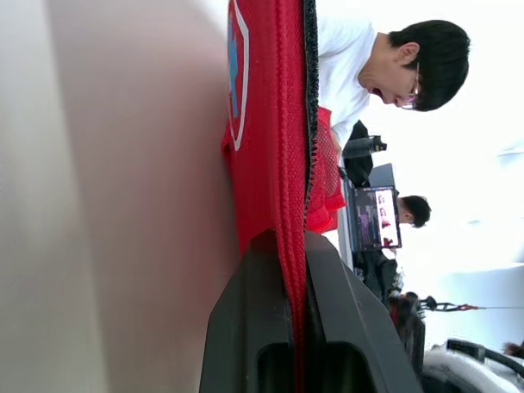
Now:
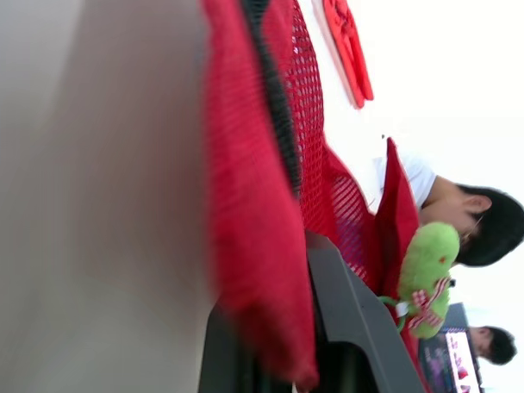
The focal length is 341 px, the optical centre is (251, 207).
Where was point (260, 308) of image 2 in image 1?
moved
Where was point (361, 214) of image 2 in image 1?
hidden
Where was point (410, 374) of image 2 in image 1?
on the gripper
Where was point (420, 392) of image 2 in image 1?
on the gripper
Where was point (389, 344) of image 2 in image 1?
on the gripper
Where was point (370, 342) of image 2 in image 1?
on the gripper
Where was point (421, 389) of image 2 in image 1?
on the gripper
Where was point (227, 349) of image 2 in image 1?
on the gripper
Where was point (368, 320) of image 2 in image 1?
on the gripper
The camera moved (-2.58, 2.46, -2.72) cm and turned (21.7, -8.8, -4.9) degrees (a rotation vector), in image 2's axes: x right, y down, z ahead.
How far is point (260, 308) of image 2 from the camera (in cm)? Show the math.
Match in image 1: it moved, so can't triangulate
Estimated depth: about 6.3 cm
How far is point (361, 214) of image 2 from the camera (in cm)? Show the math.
Match in image 1: hidden, so can't triangulate
Estimated depth: about 22.6 cm
